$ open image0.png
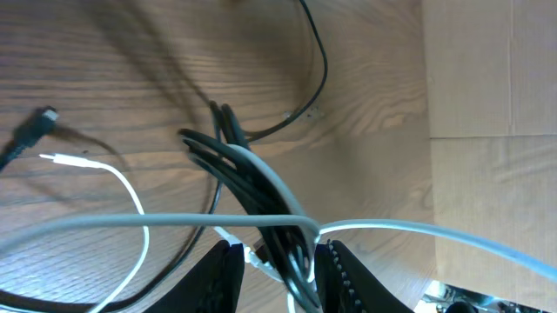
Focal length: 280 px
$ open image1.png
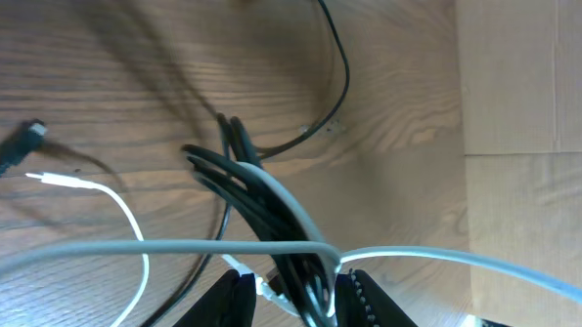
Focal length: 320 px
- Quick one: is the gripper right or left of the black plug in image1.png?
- right
